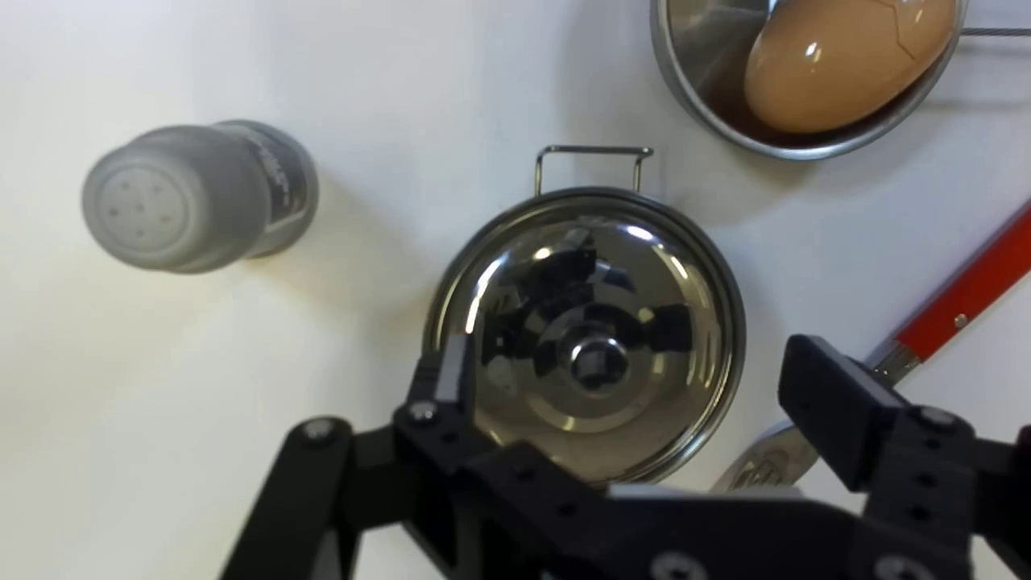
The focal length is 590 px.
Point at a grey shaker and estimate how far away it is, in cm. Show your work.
Position in the image: (201, 198)
Edge pixels: (193, 125), (206, 272)
Size in pixels = √((206 − 193)² + (272 − 125)²) = 148 px
True size ≈ 3.6 cm
Depth = focal length × true size ÷ size in pixels = 590 × 3.6 ÷ 148 = 14.4 cm
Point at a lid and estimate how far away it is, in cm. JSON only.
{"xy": [592, 314], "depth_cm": 17.6}
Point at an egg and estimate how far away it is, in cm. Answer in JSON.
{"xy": [845, 64], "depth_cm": 16.5}
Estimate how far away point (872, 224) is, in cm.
21.9
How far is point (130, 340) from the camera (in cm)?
20.9
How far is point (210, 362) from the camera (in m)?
0.212
